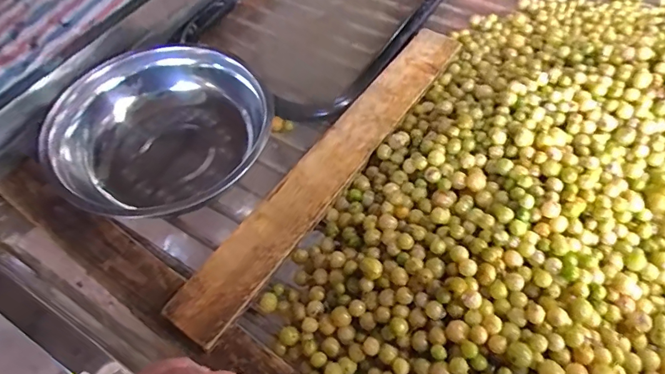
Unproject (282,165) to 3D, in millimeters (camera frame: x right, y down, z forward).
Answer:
(-67, -29, 602)

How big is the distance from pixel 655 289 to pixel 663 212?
0.244ft

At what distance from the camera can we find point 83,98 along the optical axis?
22.89 inches

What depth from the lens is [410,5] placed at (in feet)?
2.58

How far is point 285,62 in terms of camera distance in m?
0.73

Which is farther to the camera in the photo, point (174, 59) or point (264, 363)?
point (174, 59)

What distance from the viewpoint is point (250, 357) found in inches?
15.99

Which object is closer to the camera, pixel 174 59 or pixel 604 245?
pixel 604 245

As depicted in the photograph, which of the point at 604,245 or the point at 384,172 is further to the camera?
the point at 384,172

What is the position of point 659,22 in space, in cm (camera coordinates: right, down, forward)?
(46.9, -23.7, 64.2)

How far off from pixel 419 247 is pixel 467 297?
66mm

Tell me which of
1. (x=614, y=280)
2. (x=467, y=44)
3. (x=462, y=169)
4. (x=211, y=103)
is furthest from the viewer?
(x=467, y=44)

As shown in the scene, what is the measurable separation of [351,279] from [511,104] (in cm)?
25.3

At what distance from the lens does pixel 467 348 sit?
349 mm

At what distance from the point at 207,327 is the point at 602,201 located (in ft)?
1.25

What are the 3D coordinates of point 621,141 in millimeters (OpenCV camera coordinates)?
(292, -46, 451)

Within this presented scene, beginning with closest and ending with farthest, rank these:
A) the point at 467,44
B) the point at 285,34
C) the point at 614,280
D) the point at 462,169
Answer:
the point at 614,280 → the point at 462,169 → the point at 467,44 → the point at 285,34

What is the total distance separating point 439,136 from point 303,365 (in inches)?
10.60

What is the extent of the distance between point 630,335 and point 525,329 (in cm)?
8.9

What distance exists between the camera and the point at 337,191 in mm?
491

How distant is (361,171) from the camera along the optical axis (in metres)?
0.51

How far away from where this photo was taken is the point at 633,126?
1.507ft

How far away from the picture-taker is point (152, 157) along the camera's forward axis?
0.59m
